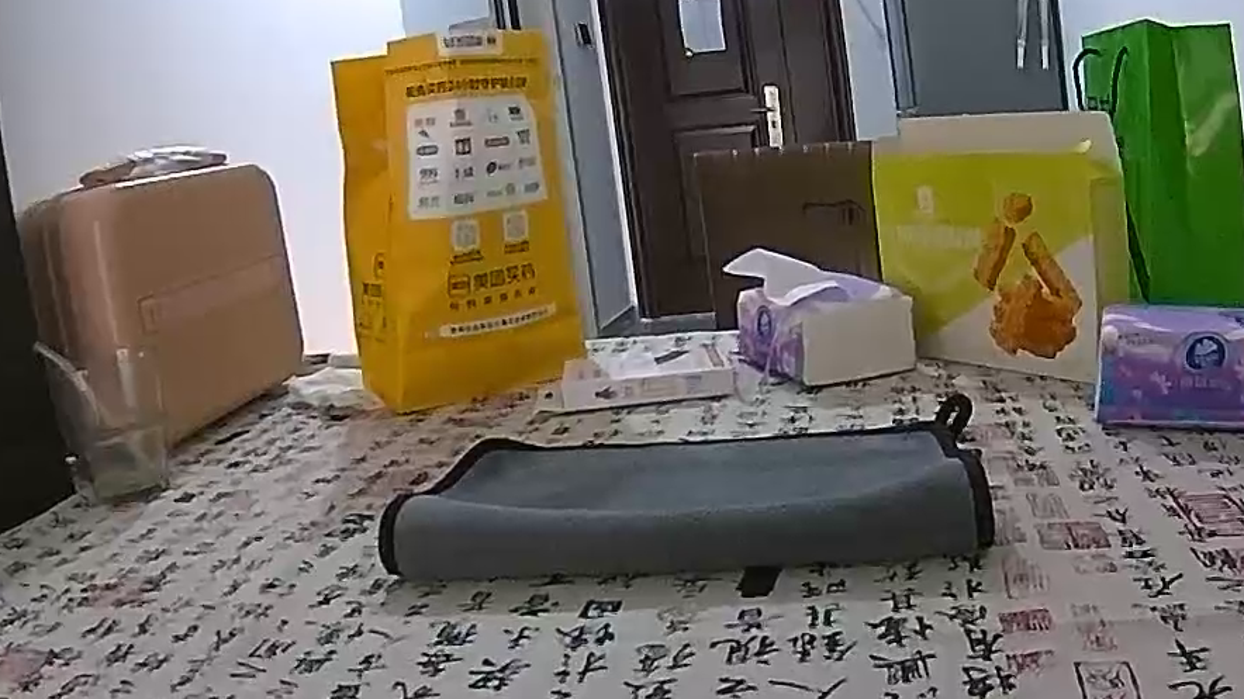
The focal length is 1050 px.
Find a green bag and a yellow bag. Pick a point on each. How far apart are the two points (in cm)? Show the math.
Green bag: at (1163, 85), depth ~ 65.8 cm
Yellow bag: at (459, 249), depth ~ 82.9 cm
Offset in the image plane ~ 55.1 cm
Depth offset = 82.9 - 65.8 = 17.1 cm
Distance = sqrt(offset in the image plane**2 + depth offset**2) = sqrt(55.1**2 + 17.1**2) = 57.7 cm
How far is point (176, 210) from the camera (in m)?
0.852
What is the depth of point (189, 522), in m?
0.671
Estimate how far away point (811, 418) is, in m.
0.708
